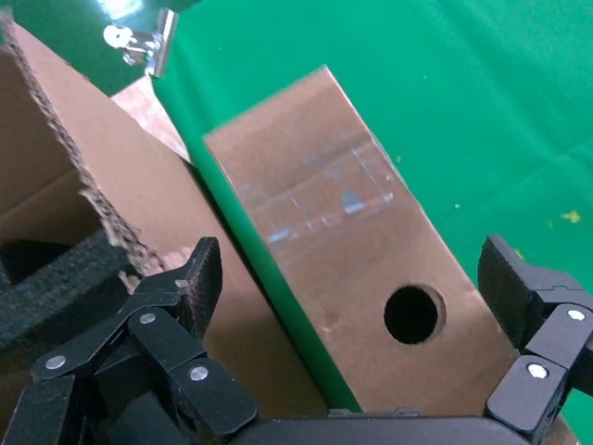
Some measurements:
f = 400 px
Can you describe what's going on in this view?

A black two-fingered gripper is held over a brown cardboard piece with a round hole in it, resting on a green cloth. To the left is an open cardboard box with dark foam-like material inside, and a shiny metal clip sits near the top.

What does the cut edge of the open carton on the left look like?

It is rough and ragged, with the corrugated layer showing.

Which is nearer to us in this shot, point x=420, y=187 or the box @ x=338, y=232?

box @ x=338, y=232

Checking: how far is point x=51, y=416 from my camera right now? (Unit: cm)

8.1

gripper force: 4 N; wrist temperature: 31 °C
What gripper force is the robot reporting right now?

4 N

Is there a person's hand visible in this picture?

No, there isn't.

